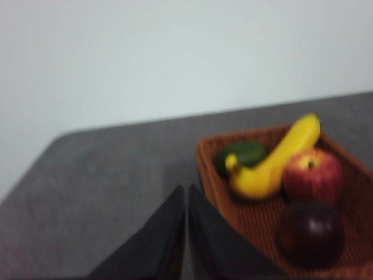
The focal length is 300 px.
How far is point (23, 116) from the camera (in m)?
0.72
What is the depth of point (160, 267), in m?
0.07
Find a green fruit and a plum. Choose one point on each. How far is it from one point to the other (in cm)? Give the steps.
Green fruit: at (245, 153), depth ≈ 42.8 cm
Plum: at (309, 234), depth ≈ 27.6 cm
Offset in the image plane ≈ 6.5 cm
Depth offset = 42.8 − 27.6 = 15.2 cm
Straight-line distance = √(offset in the image plane² + depth offset²) = √(6.5² + 15.2²) = 16.5 cm
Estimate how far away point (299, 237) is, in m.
0.28
